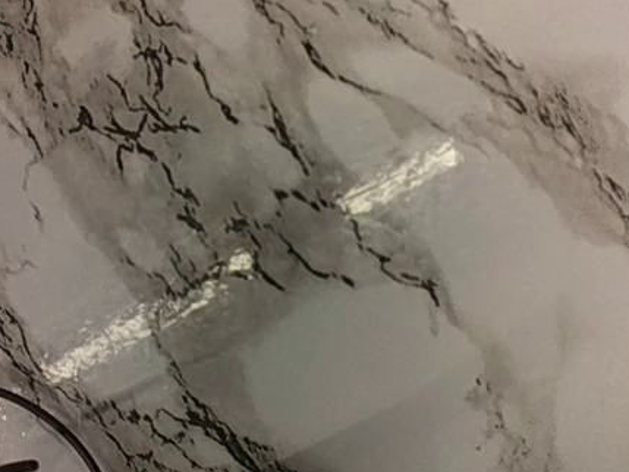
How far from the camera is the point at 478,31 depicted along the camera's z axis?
9.6cm

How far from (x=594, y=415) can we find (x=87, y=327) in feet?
0.36

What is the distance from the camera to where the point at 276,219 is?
3.71 inches

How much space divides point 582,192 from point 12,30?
0.13 meters

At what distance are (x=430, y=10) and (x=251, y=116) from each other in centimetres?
4.3

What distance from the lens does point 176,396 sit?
93mm

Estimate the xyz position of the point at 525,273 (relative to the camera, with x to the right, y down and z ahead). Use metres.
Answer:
(0.042, 0.007, 0.096)

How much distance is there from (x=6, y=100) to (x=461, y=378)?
0.11 meters

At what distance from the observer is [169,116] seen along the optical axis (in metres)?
0.09

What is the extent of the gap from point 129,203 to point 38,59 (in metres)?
0.04

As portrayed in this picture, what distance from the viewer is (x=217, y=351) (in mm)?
93

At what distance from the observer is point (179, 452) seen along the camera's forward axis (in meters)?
0.09

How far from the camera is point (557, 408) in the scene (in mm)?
95

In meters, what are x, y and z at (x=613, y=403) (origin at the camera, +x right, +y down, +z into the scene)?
(0.068, 0.037, 0.096)

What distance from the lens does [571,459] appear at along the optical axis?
0.10 metres

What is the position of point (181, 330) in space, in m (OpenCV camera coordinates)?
(-0.025, 0.018, 0.093)

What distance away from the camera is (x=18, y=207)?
0.303 feet

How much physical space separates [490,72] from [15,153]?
0.10m
